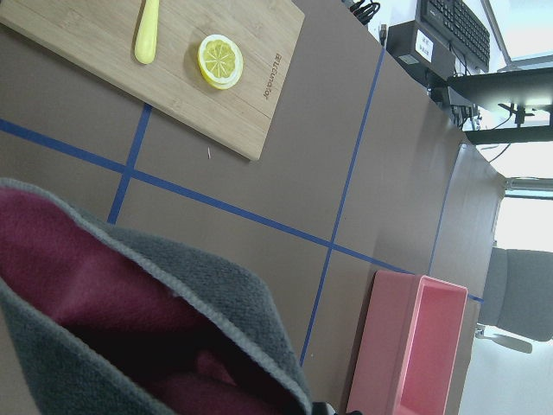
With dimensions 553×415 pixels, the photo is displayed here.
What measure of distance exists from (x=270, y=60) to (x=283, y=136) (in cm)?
11.0

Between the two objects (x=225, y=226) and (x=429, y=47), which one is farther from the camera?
(x=429, y=47)

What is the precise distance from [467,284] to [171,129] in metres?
1.002

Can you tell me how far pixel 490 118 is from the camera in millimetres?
1273

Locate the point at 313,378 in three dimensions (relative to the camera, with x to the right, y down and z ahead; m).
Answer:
(0.065, 0.301, 0.718)

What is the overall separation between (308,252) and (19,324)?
0.557 metres

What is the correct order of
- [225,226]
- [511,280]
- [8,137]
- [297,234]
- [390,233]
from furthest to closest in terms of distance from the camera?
[511,280] > [390,233] > [297,234] > [225,226] > [8,137]

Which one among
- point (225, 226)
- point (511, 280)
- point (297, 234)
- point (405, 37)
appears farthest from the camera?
point (511, 280)

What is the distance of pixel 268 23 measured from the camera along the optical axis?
0.556 metres

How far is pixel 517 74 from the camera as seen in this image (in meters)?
0.858

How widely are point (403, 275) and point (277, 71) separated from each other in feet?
1.485

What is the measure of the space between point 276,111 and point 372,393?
55.2 centimetres

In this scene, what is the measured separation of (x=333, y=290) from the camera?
0.737m

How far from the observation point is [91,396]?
0.134 metres

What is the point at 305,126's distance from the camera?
646 millimetres

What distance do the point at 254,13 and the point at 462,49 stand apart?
35.30 inches

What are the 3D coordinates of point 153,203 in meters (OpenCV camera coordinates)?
(-0.148, -0.008, 0.482)

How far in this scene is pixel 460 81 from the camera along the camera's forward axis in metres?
0.945

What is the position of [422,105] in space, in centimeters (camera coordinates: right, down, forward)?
(32.6, -23.4, 89.7)

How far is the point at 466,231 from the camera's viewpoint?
112.1cm

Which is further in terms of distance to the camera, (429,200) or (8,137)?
(429,200)

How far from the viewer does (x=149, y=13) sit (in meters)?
0.434
